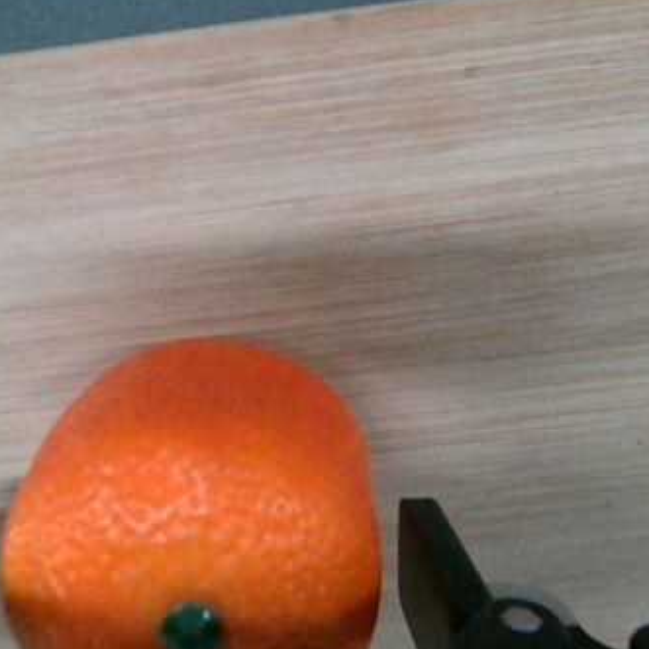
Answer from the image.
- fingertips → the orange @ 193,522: 6.0 centimetres
